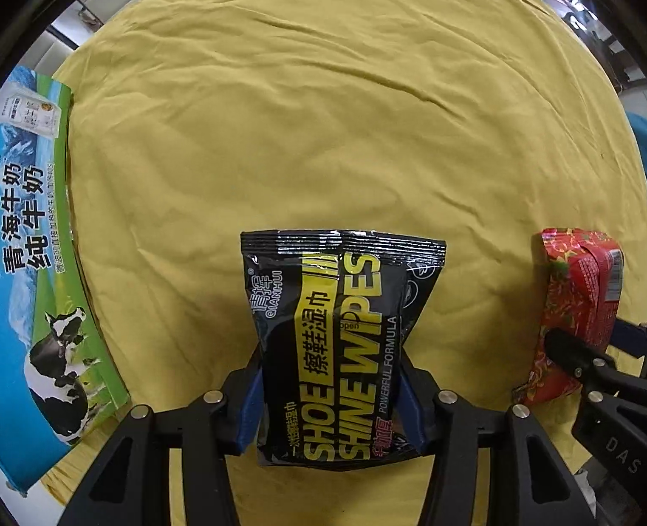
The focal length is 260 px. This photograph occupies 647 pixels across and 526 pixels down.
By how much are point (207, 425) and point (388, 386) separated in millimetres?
65

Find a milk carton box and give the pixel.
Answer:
[32,261]

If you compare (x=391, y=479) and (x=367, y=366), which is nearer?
(x=367, y=366)

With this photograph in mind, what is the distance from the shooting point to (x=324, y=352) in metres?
0.088

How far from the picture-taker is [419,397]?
7.4 cm

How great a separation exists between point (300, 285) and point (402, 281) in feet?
0.120

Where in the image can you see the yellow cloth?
(325, 138)

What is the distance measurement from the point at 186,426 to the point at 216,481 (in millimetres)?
26

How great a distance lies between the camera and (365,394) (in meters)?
0.088

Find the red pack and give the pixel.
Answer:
(575, 308)

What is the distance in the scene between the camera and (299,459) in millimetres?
90

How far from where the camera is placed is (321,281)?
91 millimetres

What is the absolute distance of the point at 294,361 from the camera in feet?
0.292

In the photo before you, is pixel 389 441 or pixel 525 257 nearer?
pixel 389 441

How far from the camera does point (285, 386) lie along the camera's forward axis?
90 mm

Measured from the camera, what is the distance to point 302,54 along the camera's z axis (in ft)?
0.366

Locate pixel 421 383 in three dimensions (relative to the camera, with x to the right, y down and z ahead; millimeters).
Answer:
(35, 43, 82)

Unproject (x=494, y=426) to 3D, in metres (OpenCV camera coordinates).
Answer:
(0.056, 0.053, 0.059)

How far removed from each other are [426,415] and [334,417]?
0.129 ft

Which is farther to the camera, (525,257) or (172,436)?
(525,257)
